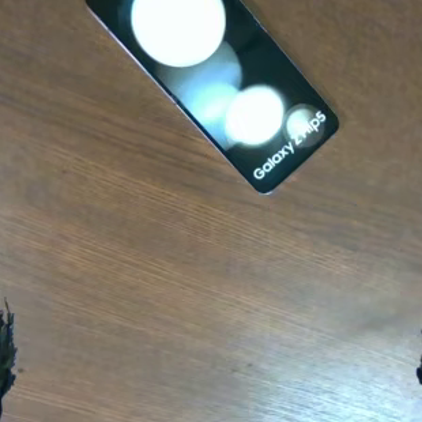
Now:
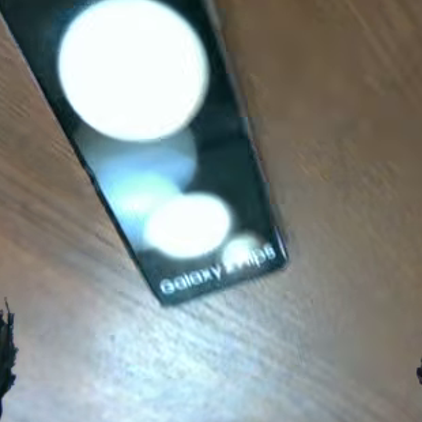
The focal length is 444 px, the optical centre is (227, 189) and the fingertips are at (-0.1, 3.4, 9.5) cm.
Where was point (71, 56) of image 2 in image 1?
[139, 22]
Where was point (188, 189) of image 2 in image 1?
[242, 86]
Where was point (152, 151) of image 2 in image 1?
[208, 66]
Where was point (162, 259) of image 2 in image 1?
[246, 150]
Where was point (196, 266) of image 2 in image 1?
[273, 147]
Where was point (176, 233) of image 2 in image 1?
[248, 125]
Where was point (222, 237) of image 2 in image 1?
[281, 116]
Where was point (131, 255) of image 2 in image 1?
[224, 156]
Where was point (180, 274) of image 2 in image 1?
[265, 159]
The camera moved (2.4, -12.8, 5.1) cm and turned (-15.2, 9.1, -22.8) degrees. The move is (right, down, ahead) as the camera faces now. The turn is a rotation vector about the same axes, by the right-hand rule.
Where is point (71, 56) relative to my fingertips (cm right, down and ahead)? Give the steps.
Match in image 1: (139, 22)
Lens distortion: small
Without the rotation = (139, 22) rotated by (15.2, -9.1, 22.8) degrees = (158, -181)
Shift in y = -181 - 56 = -237 px
Pixels from centre = -181 - 189 = -370 px
Depth = (focal length * move down - pixels from centre * move ahead) / shift = (444 * (-12.8) - (-370) * 5.1) / (-237) = (-5683.2 - (-1887)) / (-237) = -3796.2 / (-237) = 16.0 cm
Right of the camera = (x - centre x) * depth / focal length = (71 - 227) * 16.0 / 444 = -5.6 cm
Down from the camera = (y - centre y) * depth / focal length = (56 - 189) * 16.0 / 444 = -4.8 cm
Offset = (right, down, depth) - fingertips = (-5.6, -4.8, 16.0) - (-0.1, 3.4, 9.5) = (-5.5, -8.2, 6.5) cm
Between the fingers? no
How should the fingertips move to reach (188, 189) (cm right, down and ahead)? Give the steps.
Match in image 1: (242, 86)
Lens distortion: small
Without the rotation = (242, 86) rotated by (15.2, -9.1, 22.8) degrees = (238, -45)
Shift in y = -45 - 189 = -234 px
Pixels from centre = -45 - 189 = -234 px
Depth = (focal length * move down - pixels from centre * move ahead) / shift = (444 * (-12.8) - (-234) * 5.1) / (-234) = (-5683.2 - (-1193.4)) / (-234) = -4489.8 / (-234) = 19.2 cm
Right of the camera = (x - centre x) * depth / focal length = (188 - 227) * 19.2 / 444 = -1.7 cm
Down from the camera = (y - centre y) * depth / focal length = (189 - 189) * 19.2 / 444 = 0.0 cm
Offset = (right, down, depth) - fingertips = (-1.7, 0.0, 19.2) - (-0.1, 3.4, 9.5) = (-1.6, -3.4, 9.7) cm
Between the fingers? no
